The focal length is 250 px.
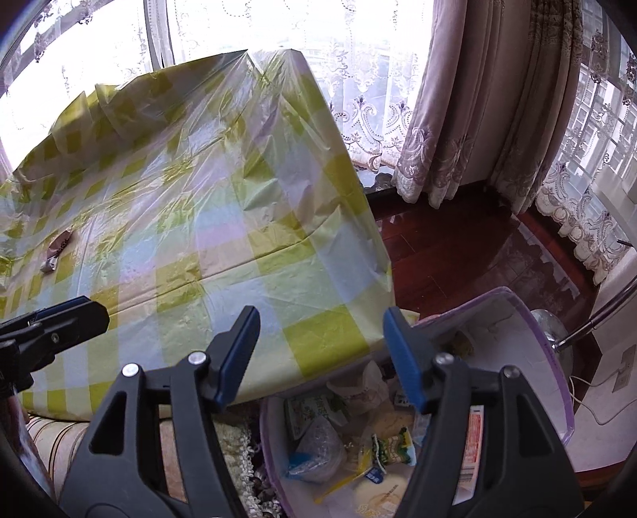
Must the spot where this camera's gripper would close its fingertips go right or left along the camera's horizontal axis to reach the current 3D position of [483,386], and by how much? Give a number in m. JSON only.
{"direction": "right", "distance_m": 0.055}

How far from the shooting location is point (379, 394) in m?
0.23

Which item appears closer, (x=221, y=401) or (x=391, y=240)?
(x=221, y=401)

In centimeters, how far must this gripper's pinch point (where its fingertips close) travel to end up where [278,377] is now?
7.9

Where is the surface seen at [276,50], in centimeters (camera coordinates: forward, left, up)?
(26.6, 6.6, 28.8)

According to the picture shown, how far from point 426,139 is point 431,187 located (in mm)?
252

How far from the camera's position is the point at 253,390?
15.9 cm

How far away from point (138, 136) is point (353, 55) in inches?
28.84

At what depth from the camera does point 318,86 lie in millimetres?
231

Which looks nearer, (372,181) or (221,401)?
(221,401)

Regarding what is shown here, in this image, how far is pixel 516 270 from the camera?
1.04 meters

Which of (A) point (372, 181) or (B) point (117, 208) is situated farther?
(A) point (372, 181)

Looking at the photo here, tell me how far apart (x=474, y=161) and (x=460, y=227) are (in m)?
0.39

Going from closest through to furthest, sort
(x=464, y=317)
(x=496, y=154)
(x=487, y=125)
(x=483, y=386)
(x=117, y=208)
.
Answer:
(x=483, y=386)
(x=464, y=317)
(x=117, y=208)
(x=487, y=125)
(x=496, y=154)

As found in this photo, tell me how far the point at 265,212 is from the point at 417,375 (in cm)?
23.1

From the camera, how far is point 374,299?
0.649 feet

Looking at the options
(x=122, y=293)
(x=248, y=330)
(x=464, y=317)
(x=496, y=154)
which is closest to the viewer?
(x=248, y=330)

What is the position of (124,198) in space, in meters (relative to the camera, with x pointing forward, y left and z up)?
(0.306, 0.333, 0.084)

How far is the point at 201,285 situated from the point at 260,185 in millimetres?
137

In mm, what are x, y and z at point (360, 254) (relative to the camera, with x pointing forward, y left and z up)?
(206, -32, -5)

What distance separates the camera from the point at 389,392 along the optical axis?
24.8cm

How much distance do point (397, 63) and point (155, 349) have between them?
3.699 ft

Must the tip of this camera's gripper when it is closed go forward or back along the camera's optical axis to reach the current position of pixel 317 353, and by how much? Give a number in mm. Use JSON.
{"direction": "forward", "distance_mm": 48}

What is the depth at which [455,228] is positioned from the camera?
1.18 metres

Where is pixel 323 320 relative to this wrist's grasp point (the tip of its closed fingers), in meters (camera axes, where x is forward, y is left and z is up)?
(0.065, 0.000, -0.022)

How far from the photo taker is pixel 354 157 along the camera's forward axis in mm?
1095

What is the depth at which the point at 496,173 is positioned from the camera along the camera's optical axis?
3.897 feet
